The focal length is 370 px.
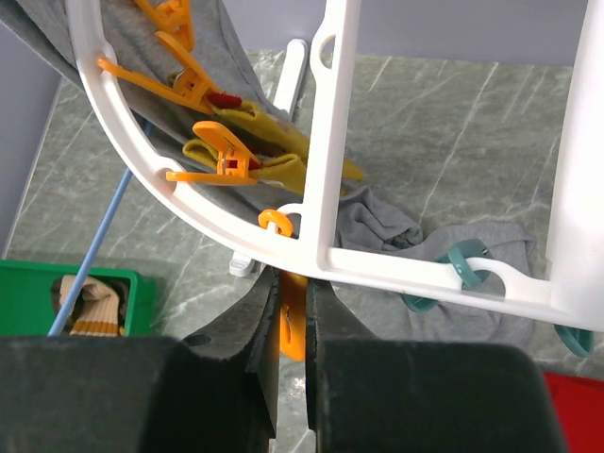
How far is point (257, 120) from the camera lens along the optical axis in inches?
7.61

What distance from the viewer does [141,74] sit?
164 mm

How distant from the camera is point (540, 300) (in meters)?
0.113

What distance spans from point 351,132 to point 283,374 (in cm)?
48.2

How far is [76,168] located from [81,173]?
0.62 inches

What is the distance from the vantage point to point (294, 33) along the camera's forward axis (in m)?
0.574

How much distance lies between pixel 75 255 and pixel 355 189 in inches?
20.01

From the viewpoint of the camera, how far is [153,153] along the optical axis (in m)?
0.147

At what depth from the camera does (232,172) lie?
0.545ft

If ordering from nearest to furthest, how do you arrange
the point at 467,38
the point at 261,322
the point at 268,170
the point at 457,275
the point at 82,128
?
the point at 261,322 < the point at 457,275 < the point at 268,170 < the point at 467,38 < the point at 82,128

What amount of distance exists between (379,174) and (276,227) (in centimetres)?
42.4

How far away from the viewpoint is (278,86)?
0.580 metres

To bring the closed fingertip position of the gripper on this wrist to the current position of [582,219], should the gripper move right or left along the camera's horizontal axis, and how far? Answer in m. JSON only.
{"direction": "right", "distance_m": 0.087}

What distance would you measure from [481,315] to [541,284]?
1.223 feet

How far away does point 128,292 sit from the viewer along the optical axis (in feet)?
1.905

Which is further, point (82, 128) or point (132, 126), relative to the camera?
point (82, 128)

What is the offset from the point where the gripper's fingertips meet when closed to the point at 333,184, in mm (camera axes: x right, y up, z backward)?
(13, 32, 25)

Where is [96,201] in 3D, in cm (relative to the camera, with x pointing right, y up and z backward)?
(-37.7, 4.1, -65.4)

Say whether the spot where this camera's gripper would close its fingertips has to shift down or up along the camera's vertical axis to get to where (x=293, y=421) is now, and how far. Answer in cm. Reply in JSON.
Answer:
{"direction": "down", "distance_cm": 24.9}

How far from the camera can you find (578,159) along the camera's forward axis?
4.35 inches

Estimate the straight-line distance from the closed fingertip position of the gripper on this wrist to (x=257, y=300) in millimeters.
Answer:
50

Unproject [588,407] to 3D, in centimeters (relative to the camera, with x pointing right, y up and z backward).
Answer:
(28.1, -18.4, -36.9)

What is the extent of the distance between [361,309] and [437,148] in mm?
246

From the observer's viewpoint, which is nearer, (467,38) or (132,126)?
(132,126)

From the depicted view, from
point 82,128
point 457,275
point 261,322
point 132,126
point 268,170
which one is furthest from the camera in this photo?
point 82,128

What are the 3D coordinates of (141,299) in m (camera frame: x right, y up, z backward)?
(-0.248, -0.111, -0.544)
